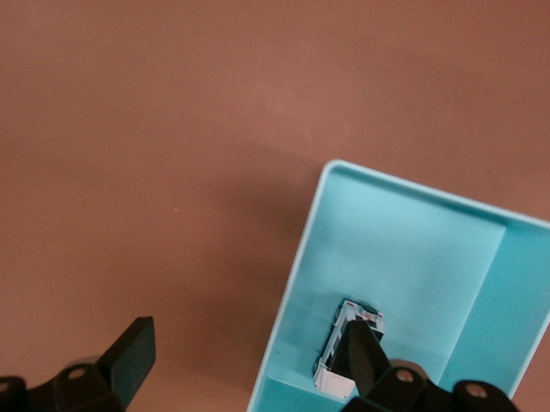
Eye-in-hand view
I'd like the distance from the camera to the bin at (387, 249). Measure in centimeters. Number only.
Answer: 41.1
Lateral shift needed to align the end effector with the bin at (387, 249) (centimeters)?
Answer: 14.9 to the right
